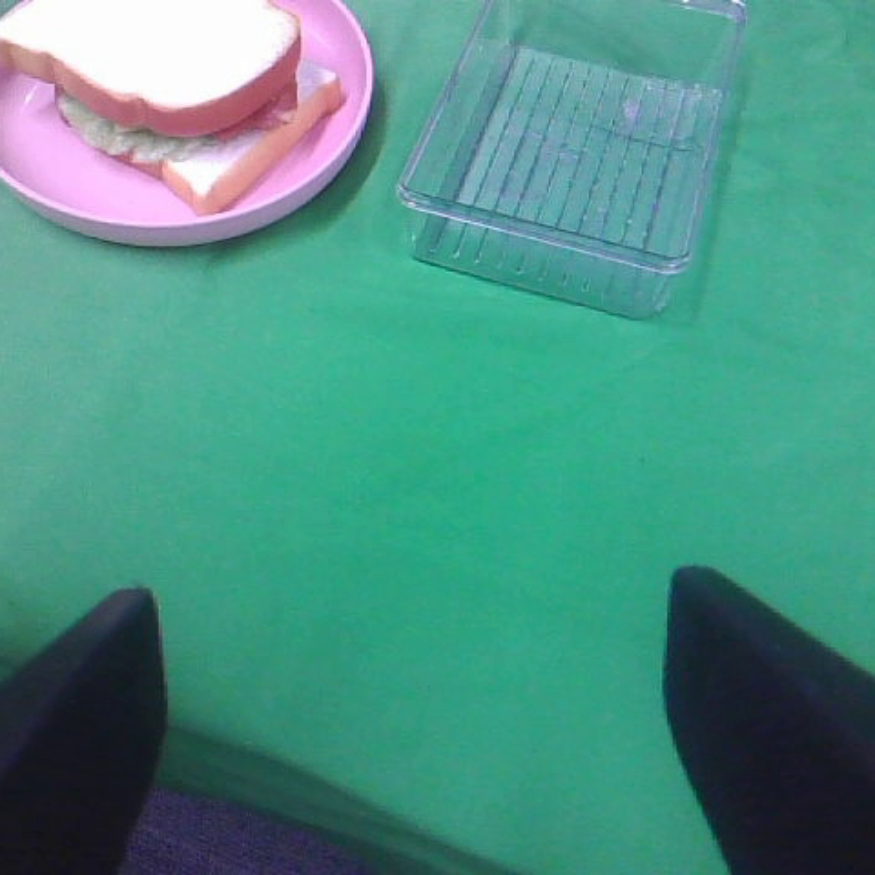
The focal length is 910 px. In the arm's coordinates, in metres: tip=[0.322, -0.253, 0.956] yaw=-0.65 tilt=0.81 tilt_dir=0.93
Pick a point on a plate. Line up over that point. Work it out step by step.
Plate: at (82, 190)
Where the gripper would land: (388, 769)
Offset right in the picture ≈ -0.154 m
Offset up in the picture ≈ 0.270 m
Picture right, in the arm's axes = (cos(yaw), sin(yaw)) = (cos(-0.65), sin(-0.65)) = (0.796, -0.605)
Picture up, in the arm's axes = (-sin(yaw), cos(yaw)) = (0.605, 0.796)
Move = offset right × picture right + offset up × picture up = -0.154 × (0.796, -0.605) + 0.270 × (0.605, 0.796) = (0.041, 0.308) m
New position = tip + move = (0.322, -0.253) + (0.041, 0.308) = (0.363, 0.055) m
Length of the move = √(0.041² + 0.308²) = 0.311 m
Lined up to begin with (within 0.02 m)? 0.311 ≥ 0.02, so no
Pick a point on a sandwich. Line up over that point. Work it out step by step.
Sandwich: at (195, 92)
Where the gripper would land: (388, 769)
Offset right in the picture ≈ -0.093 m
Offset up in the picture ≈ 0.297 m
Picture right, in the arm's axes = (cos(yaw), sin(yaw)) = (cos(-0.65), sin(-0.65)) = (0.796, -0.605)
Picture up, in the arm's axes = (-sin(yaw), cos(yaw)) = (0.605, 0.796)
Move = offset right × picture right + offset up × picture up = -0.093 × (0.796, -0.605) + 0.297 × (0.605, 0.796) = (0.106, 0.293) m
New position = tip + move = (0.322, -0.253) + (0.106, 0.293) = (0.428, 0.040) m
Length of the move = √(0.106² + 0.293²) = 0.312 m
Lined up to begin with (within 0.02 m)? 0.312 ≥ 0.02, so no
